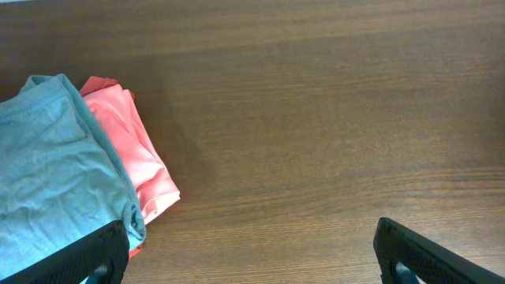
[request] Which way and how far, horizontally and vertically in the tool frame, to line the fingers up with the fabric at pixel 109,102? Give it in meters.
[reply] left by 0.177, down by 0.021
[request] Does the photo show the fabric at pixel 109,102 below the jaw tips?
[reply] no
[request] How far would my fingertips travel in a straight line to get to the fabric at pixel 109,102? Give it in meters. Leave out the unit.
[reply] 0.294
